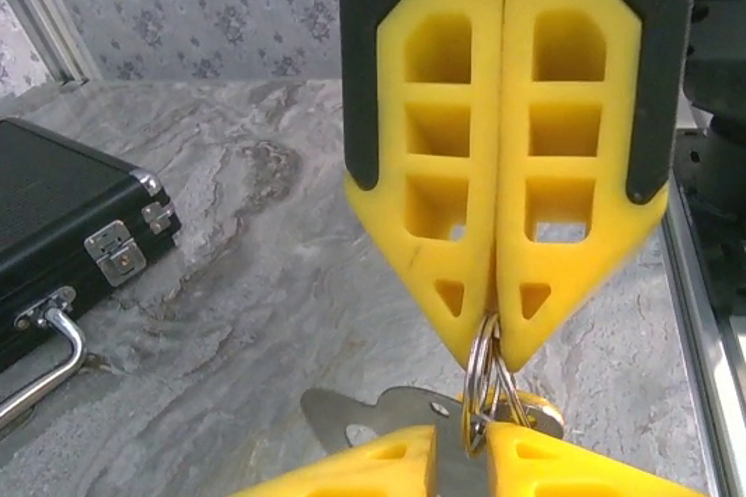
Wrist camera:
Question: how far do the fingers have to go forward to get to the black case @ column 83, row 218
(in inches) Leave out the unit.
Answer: 9.6

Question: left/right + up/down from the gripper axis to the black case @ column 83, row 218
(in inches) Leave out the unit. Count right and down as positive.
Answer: [-9.2, 2.3]

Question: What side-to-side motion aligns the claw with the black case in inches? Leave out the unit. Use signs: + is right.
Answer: -9.2

